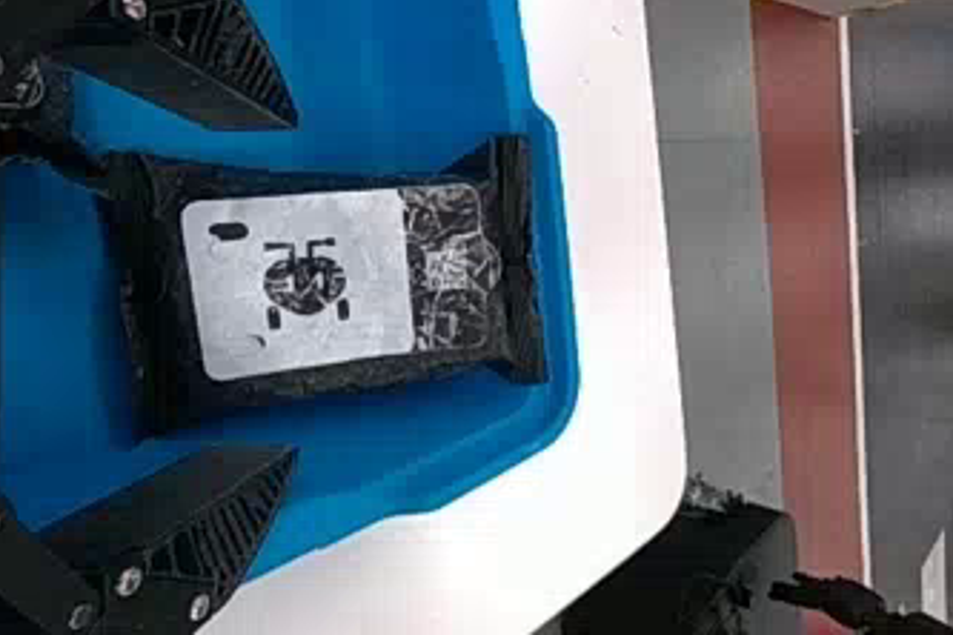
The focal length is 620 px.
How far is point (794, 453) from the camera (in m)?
2.335
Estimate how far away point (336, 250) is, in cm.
18.4
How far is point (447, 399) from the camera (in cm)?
23.6
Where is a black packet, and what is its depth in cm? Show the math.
Pixel: (319, 284)
Edges: (125, 295), (533, 264)
Size in pixels = √((533 - 125)² + (295 - 264)²) = 409 px
Actual size ≈ 12.3 cm
Distance = focal length × actual size / size in pixels = 620 × 12.3 / 409 = 18.6 cm
